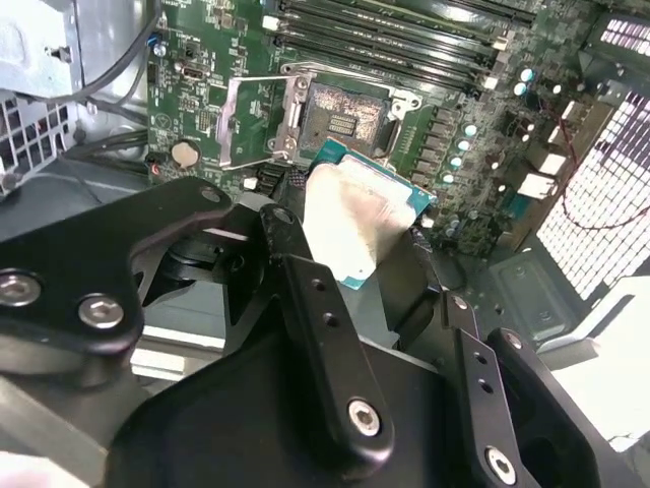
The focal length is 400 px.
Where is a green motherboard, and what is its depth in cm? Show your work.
Position in the image: (413, 83)
Opposite edges: (149, 127), (543, 127)
Size in pixels = 543 − 149 = 394 px
Real size ≈ 29.5 cm
Depth = focal length × real size ÷ size in pixels = 400 × 29.5 ÷ 394 = 29.9 cm
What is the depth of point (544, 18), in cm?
25.7
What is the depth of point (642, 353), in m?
0.233
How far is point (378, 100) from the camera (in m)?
0.286
